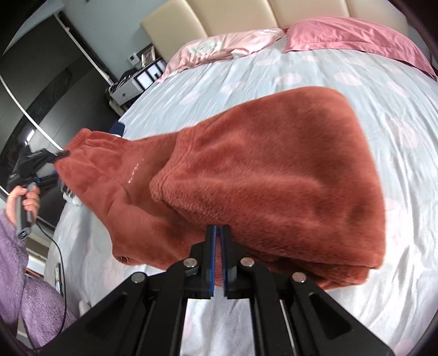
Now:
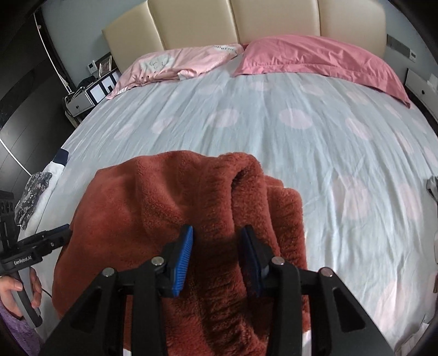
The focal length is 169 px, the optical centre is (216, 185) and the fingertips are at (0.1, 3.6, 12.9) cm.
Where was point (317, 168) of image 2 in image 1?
[373, 111]
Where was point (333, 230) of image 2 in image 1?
[397, 153]
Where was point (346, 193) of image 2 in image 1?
[399, 129]
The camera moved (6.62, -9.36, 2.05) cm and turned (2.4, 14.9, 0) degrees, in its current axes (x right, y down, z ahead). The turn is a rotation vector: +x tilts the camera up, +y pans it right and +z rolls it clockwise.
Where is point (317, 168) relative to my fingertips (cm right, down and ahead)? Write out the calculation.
Same point in image 1: (373, 111)
Lens distortion: too large to triangulate
Depth by eye ≈ 22.0 cm
Right of the camera ≈ 15.0 cm
Down from the camera ≈ -2.6 cm
Offset = (right, down, depth) - fingertips = (15.0, -2.6, 22.0) - (0.1, 3.6, 12.9) = (14.9, -6.2, 9.1) cm
Would closing now pinch that exact spot? no
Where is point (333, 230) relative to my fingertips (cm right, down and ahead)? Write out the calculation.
Same point in image 1: (397, 153)
Lens distortion: too large to triangulate
Depth by eye ≈ 16.7 cm
Right of the camera ≈ 14.4 cm
Down from the camera ≈ 5.6 cm
Offset = (right, down, depth) - fingertips = (14.4, 5.6, 16.7) - (0.1, 3.6, 12.9) = (14.3, 2.0, 3.8) cm
Would closing now pinch that exact spot? no
